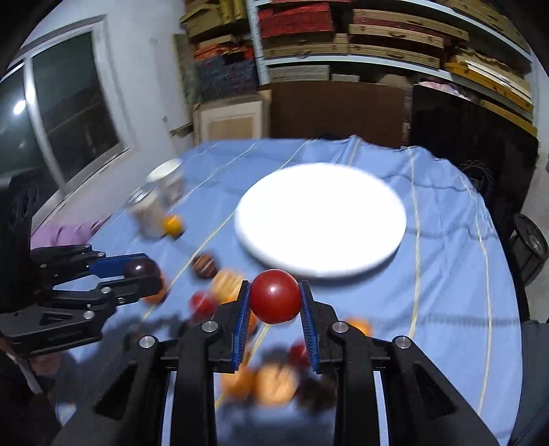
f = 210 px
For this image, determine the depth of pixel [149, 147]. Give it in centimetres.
121.8 cm
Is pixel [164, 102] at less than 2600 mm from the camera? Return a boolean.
true
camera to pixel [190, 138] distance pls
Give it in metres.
1.496 m
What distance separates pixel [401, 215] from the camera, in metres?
0.274 m
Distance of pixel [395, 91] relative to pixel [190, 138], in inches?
59.5 in
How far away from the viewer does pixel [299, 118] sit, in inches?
46.2 in
